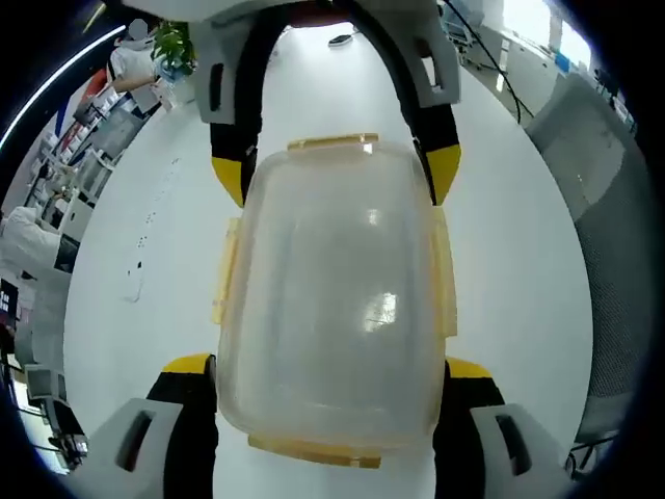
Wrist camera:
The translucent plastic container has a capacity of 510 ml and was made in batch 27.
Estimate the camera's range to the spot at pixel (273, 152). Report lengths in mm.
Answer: 254 mm
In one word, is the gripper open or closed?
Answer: Open
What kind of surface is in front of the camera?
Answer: A smooth white tabletop
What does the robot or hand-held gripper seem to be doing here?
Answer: Handling a translucent plastic container
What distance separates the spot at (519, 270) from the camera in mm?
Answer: 143 mm
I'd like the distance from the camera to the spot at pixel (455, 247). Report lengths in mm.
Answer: 165 mm
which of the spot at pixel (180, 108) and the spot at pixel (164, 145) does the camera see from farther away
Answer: The spot at pixel (180, 108)
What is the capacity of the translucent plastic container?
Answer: The translucent plastic container has a capacity of 510 ml.
